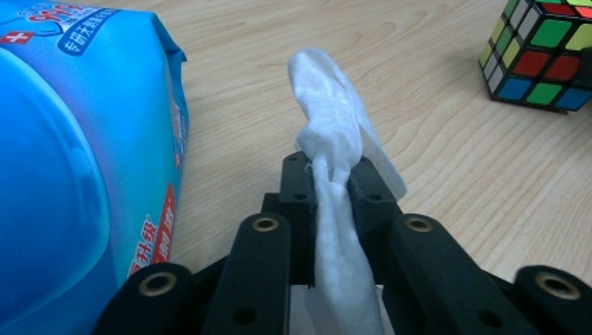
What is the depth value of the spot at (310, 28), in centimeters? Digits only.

24.8

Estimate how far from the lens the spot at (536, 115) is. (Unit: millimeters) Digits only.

202

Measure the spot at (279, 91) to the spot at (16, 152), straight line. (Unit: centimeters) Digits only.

14.5

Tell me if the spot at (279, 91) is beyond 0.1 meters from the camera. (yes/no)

Yes

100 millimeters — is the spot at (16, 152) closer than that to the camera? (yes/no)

Yes

